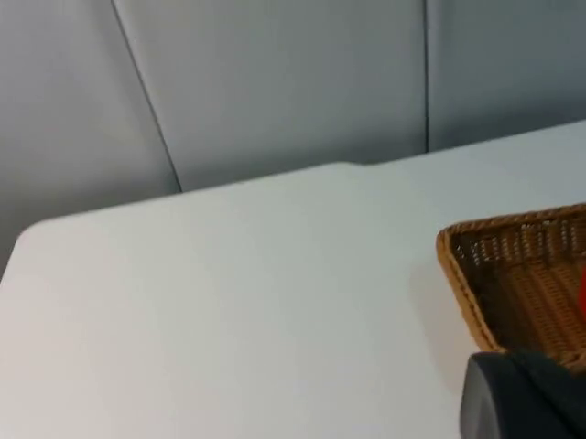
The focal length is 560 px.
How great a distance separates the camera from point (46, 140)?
784mm

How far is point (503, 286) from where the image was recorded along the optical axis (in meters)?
0.580

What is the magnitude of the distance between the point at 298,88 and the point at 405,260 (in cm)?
30.0

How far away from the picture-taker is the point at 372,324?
0.575 meters

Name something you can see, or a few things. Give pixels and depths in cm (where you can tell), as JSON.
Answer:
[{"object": "red cube", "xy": [583, 296]}, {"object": "basket", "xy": [513, 222], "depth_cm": 58.2}]

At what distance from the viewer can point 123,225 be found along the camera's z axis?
0.772 metres

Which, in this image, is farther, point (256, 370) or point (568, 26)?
point (568, 26)

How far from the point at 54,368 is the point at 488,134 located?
68.3 cm

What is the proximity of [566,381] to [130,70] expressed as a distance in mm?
724

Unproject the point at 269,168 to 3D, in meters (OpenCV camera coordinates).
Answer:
(-0.041, -0.093, 0.857)

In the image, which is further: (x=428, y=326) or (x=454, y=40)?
(x=454, y=40)

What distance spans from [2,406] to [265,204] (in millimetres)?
386

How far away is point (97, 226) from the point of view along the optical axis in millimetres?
780

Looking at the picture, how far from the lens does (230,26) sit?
72.2 centimetres

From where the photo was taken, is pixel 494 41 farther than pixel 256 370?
Yes

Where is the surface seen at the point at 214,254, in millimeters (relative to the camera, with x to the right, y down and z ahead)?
(-101, 31, 696)

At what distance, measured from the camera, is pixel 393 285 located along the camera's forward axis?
0.614m

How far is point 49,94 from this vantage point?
74.2 cm
